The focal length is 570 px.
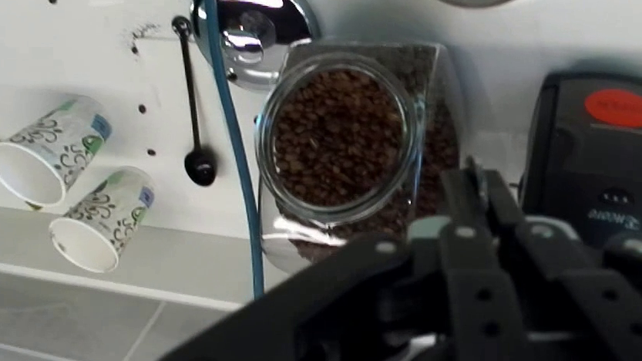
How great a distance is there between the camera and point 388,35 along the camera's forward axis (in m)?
0.514

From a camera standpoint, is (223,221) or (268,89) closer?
(268,89)

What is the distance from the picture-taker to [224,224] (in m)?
0.773

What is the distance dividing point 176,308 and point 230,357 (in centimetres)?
67.2

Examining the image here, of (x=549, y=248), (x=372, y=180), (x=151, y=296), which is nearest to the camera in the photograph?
(x=549, y=248)

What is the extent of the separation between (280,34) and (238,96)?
4.20 inches

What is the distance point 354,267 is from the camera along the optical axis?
11.5 cm

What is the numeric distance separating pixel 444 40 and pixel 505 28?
0.182ft

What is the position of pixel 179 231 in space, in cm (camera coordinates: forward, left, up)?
(81.7, 19.6, -7.1)

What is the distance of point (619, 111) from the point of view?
401 mm

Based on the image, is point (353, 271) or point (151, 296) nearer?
point (353, 271)

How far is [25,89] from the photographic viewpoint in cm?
73.0

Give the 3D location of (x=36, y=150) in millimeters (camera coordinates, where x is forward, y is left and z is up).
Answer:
(620, 297, 32)

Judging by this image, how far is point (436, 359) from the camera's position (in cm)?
9.1

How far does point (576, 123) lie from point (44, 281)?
710 millimetres

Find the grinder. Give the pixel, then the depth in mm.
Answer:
(612,159), 370 mm

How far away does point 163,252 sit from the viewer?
0.793 m

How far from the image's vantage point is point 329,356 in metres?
0.106
